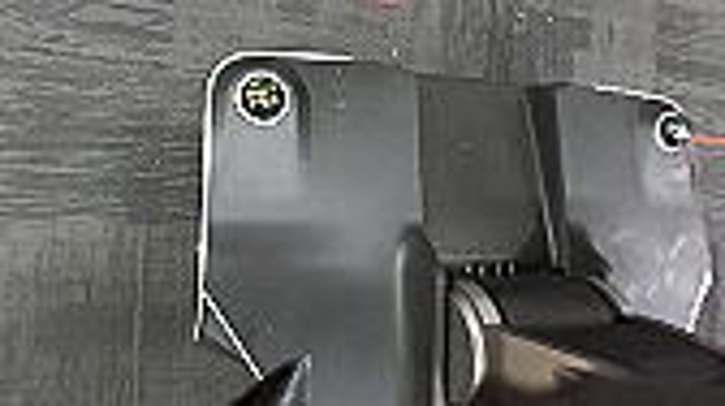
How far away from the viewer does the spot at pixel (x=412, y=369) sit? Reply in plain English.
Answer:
Roughly 390 mm from the viewpoint.
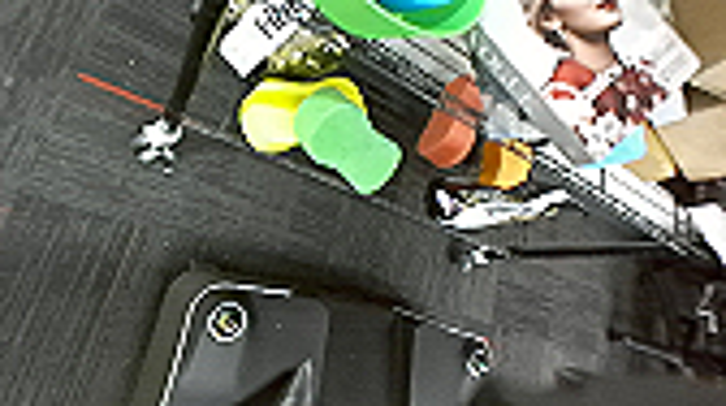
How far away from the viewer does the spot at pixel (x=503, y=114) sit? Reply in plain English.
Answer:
Roughly 433 mm from the viewpoint.
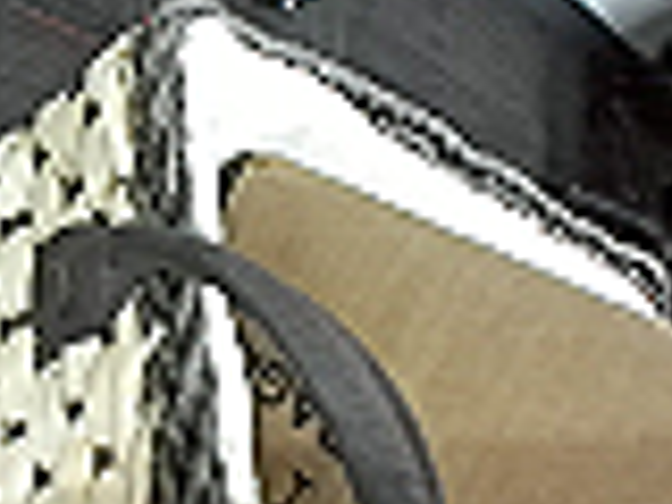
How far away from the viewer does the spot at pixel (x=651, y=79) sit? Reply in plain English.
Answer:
Roughly 2115 mm from the viewpoint.
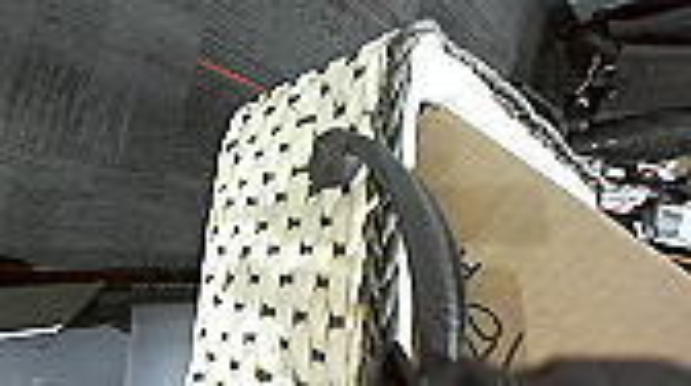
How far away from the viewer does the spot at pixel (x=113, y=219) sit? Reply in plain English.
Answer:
Roughly 678 mm from the viewpoint.
